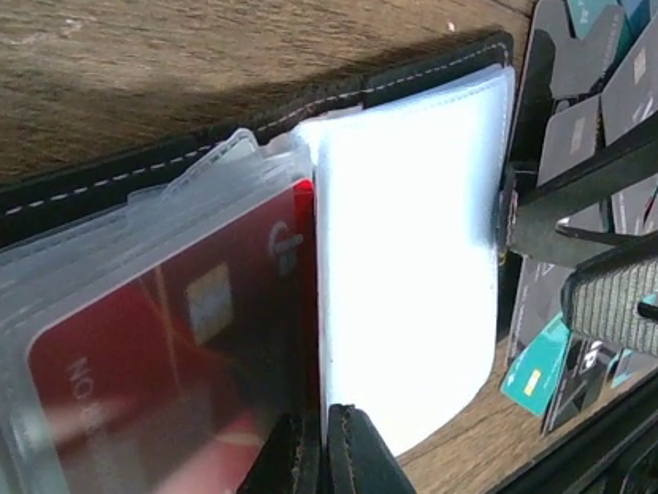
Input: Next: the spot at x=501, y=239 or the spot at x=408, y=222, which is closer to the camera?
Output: The spot at x=408, y=222.
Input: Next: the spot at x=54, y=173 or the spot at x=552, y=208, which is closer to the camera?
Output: The spot at x=54, y=173.
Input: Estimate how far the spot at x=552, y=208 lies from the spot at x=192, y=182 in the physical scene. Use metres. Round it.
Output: 0.11 m.
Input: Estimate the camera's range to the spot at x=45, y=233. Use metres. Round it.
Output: 0.09 m.
